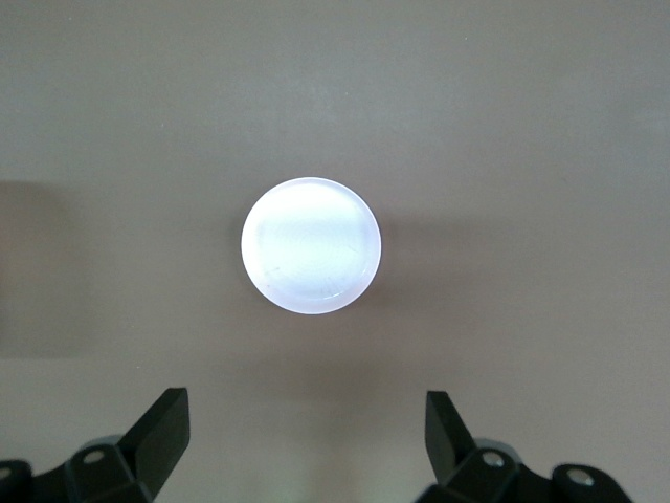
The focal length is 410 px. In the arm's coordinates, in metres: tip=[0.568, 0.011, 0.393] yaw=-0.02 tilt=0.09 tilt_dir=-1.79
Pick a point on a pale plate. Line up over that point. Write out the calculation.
Pale plate: pixel (311, 244)
Going straight down, the gripper lands at: (331, 240)
Error right in the image ≈ -0.027 m
Error up in the image ≈ -0.006 m
Image right, in the arm's axes = (cos(yaw), sin(yaw)) = (cos(-0.02), sin(-0.02)) = (1.000, -0.020)
Image up, in the arm's axes = (-sin(yaw), cos(yaw)) = (0.020, 1.000)
Move = error right × image right + error up × image up = -0.027 × (1.000, -0.020) + (-0.006) × (0.020, 1.000) = (-0.027, -0.005) m
New position = tip + move = (0.568, 0.011) + (-0.027, -0.005) = (0.541, 0.006) m
Distance to move = √((-0.027)² + (-0.005)²) = 0.027 m
Already lined up (within 0.02 m)? 0.027 ≥ 0.02, so no
